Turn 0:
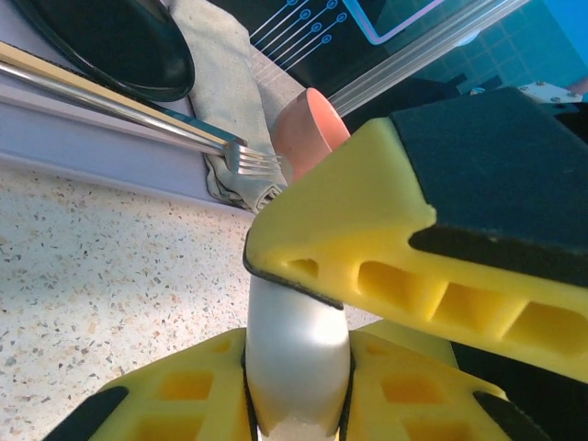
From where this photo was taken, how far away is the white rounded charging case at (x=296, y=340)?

Roughly 6.3 cm.

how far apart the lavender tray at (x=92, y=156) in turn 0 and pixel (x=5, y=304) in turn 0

Just about 9.6 cm.

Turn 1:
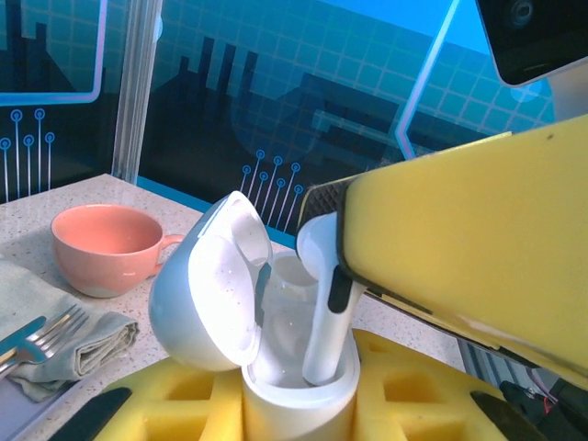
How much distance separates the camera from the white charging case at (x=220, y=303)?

It's roughly 7.4 cm from the lens.

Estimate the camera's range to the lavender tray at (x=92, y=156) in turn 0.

Roughly 21.2 cm.

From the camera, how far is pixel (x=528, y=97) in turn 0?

Approximately 7.4 cm.

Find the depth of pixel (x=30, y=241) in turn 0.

16.8 cm.

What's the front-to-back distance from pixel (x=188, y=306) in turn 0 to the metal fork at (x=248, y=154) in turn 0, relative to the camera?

I'd say 9.6 cm.

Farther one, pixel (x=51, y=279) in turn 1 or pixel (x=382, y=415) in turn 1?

The farther one is pixel (x=51, y=279) in turn 1.

